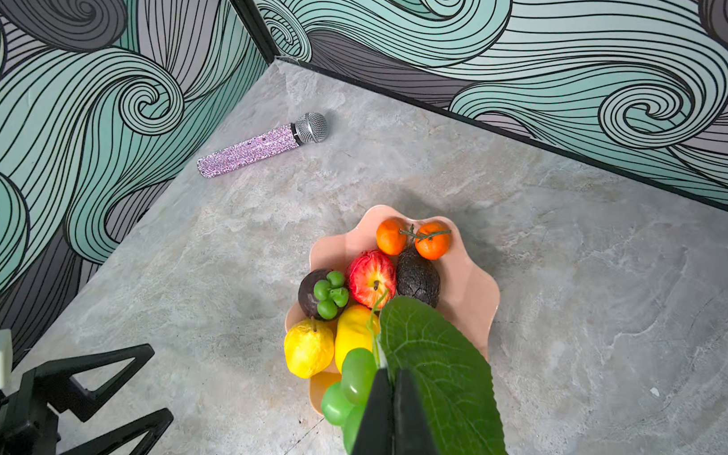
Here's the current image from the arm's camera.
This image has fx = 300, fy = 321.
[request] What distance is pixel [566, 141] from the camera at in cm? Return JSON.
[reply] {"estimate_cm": 45}
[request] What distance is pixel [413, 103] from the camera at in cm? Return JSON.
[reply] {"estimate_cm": 57}
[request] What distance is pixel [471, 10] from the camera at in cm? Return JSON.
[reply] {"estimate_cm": 38}
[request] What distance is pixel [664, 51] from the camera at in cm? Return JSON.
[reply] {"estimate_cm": 29}
